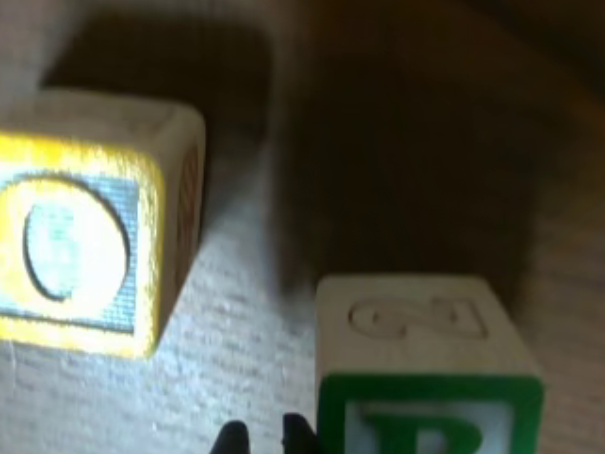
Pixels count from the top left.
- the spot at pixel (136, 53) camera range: 9.7 cm
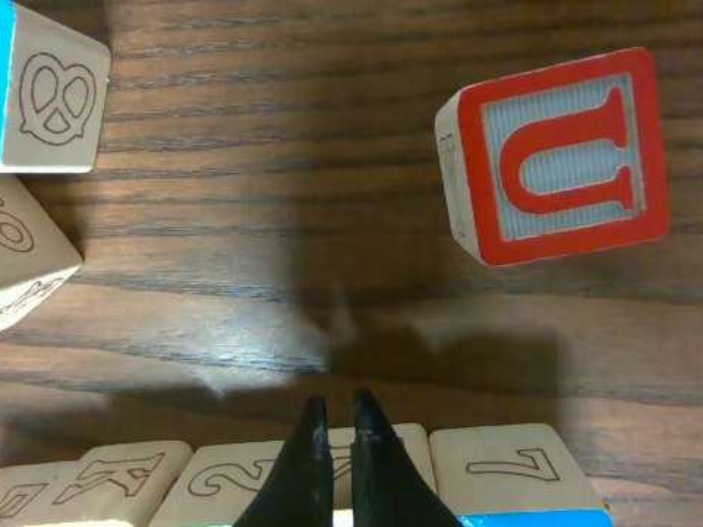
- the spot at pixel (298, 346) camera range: 11.6 cm
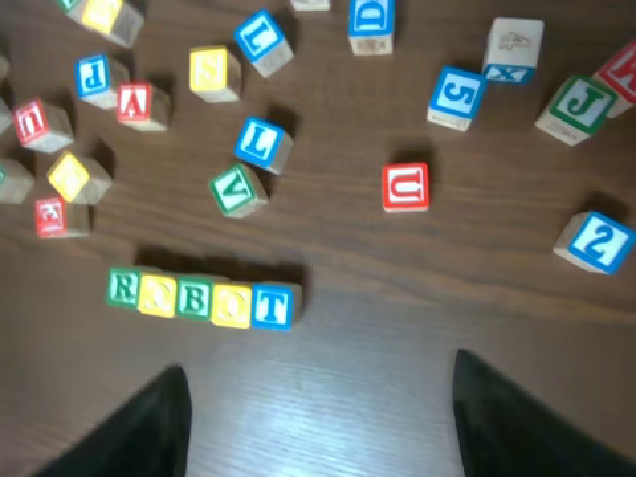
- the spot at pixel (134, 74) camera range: 36.6 cm
